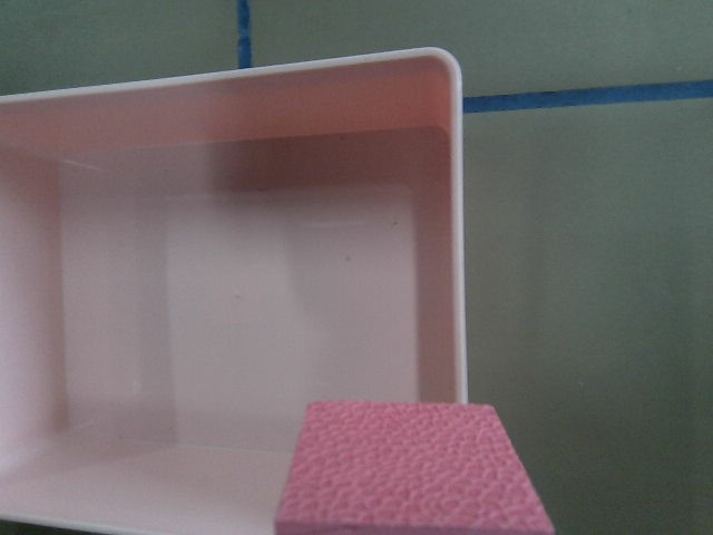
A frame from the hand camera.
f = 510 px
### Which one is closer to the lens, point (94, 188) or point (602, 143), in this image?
Point (602, 143) is nearer.

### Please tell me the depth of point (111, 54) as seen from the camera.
Roughly 15.4 inches.

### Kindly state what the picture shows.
The picture shows a close view from above of an empty pink plastic bin on a grey-green surface with blue tape lines, with a textured pink piece in the foreground.

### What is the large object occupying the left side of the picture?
It is an empty, light pink plastic bin with rounded corners.

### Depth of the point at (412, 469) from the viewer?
About 4.4 inches from the camera.

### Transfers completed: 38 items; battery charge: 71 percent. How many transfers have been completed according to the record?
The record states that 38 items have been transferred.

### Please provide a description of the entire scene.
An open, pale pink plastic container rests on a grey-green surface marked with strips of blue tape. A darker pink piece with a pebbled texture extends into view from the bottom edge and overlaps the container's rim. The container holds no objects apart from a few small specks on its base.

